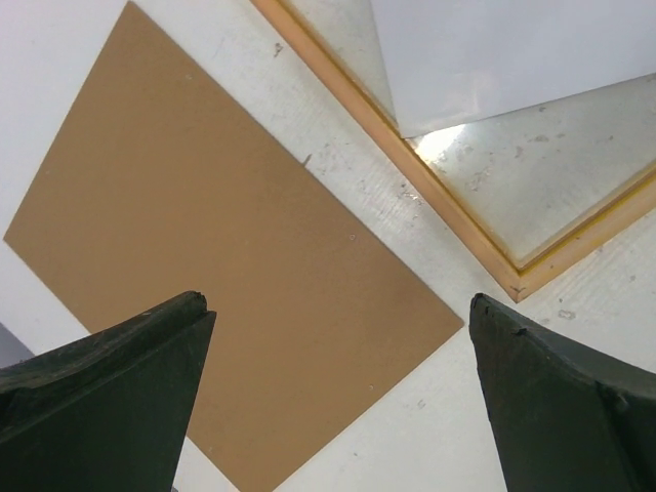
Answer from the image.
Is point 24,289 nearer to the camera than point 550,157, or the other way round?
Point 550,157, I think.
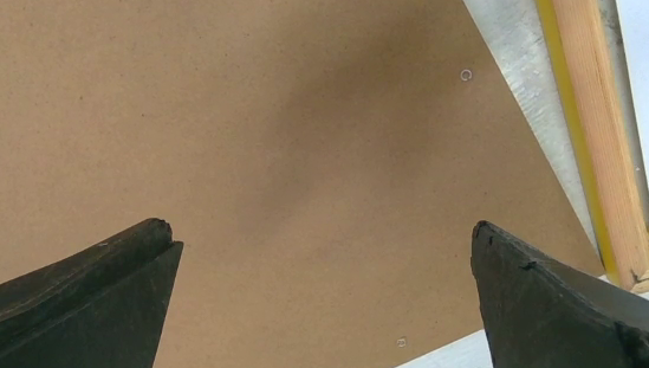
Is point 446,245 nearer to the camera than point 583,289, or the other way round?
Point 583,289, I think.
